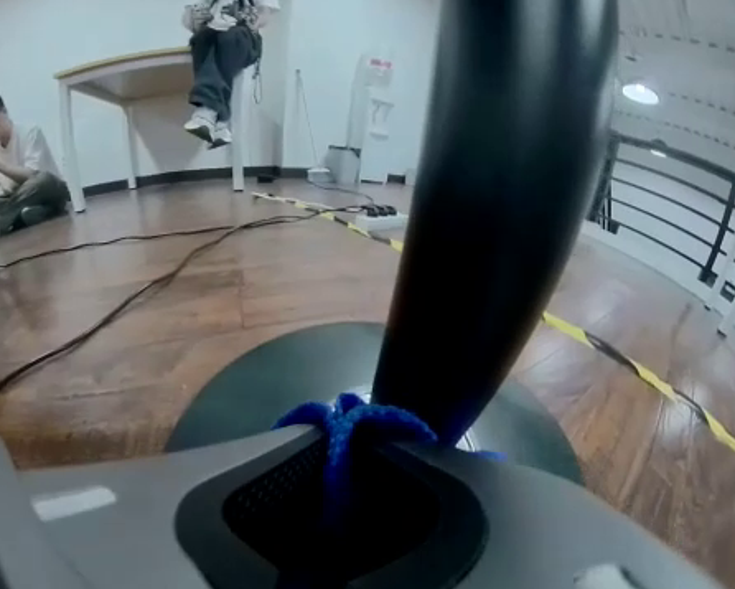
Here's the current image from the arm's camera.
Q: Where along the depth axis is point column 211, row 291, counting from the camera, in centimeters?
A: 30.2 centimeters
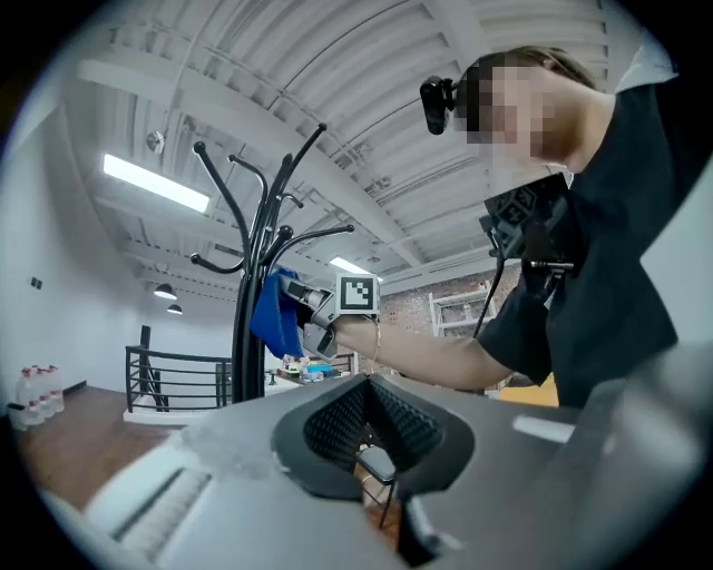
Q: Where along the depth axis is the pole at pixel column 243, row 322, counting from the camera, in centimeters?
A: 23.9 centimeters
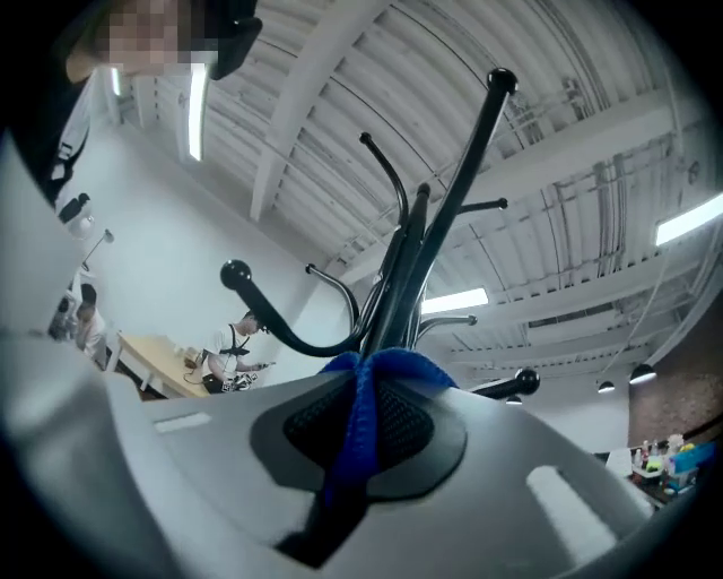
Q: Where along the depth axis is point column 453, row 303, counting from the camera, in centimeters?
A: 163.5 centimeters
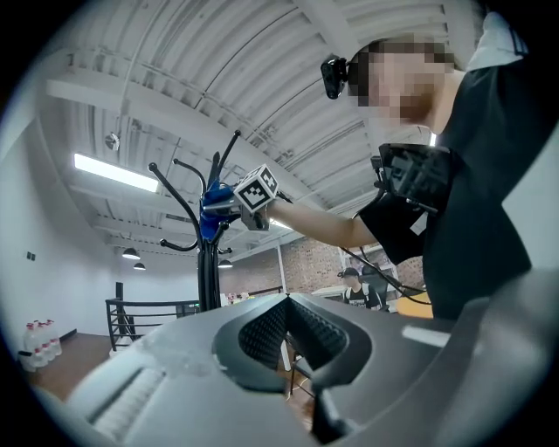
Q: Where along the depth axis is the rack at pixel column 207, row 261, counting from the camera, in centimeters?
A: 30.6 centimeters
